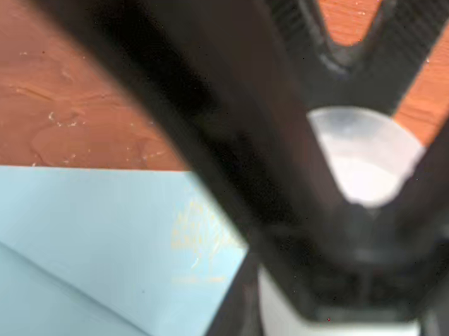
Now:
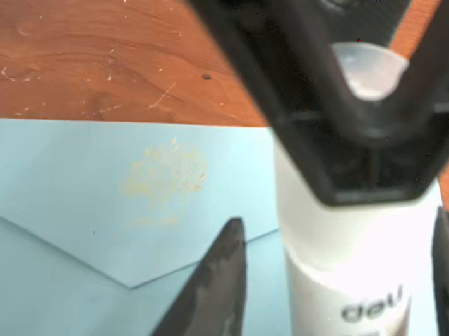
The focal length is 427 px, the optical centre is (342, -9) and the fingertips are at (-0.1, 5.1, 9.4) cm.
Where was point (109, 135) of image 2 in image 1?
[152, 186]
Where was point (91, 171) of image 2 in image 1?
[136, 225]
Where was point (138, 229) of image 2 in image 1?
[183, 288]
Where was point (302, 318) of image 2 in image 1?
out of view
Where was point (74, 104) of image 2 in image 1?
[118, 151]
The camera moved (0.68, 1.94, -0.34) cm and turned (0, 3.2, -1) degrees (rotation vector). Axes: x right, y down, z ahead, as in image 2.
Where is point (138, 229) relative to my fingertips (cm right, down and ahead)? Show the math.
Same point in image 1: (183, 288)
Lens distortion: small
Without the rotation = (183, 288) rotated by (0, -3.2, 1) degrees = (150, 292)
Shift in y = 292 - 229 = 63 px
Pixels from centre = 292 - (-9) = 301 px
Depth = (focal length * move down - pixels from centre * move ahead) / shift = (427 * 1.94 - 301 * (-0.34)) / 63 = (828.38 - (-102.34)) / 63 = 930.72 / 63 = 14.8 cm
Right of the camera: about -7.1 cm
Down from the camera: about 7.7 cm
From the fingertips = (right, down, depth) - fingertips = (-7.1, 7.7, 14.8) - (-0.1, 5.1, 9.4) = (-7.0, 2.6, 5.4) cm
Between the fingers? no
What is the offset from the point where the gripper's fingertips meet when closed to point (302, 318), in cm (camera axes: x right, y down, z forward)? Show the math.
Same point in image 1: out of view, so can't triangulate
Depth: about 7.7 cm
Right of the camera: about -0.7 cm
Down from the camera: about 5.5 cm
From the fingertips = (right, down, depth) - fingertips = (-0.7, 5.5, 7.7) - (-0.1, 5.1, 9.4) = (-0.6, 0.4, -1.7) cm
Between the fingers? yes
